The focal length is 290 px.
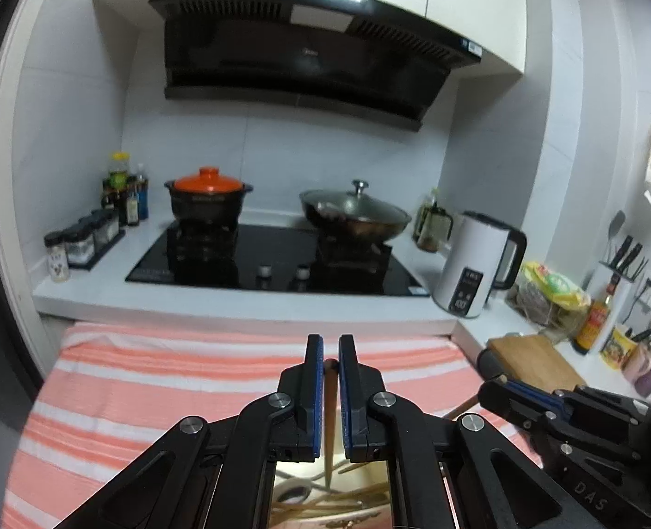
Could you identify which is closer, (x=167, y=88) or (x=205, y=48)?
(x=205, y=48)

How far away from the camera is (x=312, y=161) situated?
3.211ft

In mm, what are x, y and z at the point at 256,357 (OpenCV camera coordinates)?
(-124, 166, 481)

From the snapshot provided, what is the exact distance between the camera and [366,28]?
0.56 m

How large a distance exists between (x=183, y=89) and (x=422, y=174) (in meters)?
0.94

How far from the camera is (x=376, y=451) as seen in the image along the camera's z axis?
0.06 metres

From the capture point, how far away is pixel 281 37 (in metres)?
0.61

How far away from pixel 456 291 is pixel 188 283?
0.61 meters

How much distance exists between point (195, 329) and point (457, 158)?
1.04m

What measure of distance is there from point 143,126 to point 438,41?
974 millimetres

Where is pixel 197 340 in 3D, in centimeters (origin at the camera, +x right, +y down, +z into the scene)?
(-23.0, 13.5, 46.3)

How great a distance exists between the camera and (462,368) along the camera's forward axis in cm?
53.6

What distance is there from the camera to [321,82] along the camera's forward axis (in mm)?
753

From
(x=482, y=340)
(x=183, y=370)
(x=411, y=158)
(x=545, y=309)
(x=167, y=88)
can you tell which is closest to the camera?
(x=183, y=370)

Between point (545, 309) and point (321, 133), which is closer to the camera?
point (545, 309)

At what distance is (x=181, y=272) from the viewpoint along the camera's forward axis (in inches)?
23.84

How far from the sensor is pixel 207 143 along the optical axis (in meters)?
0.87

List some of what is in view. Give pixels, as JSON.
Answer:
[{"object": "brown chopstick", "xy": [329, 409]}]
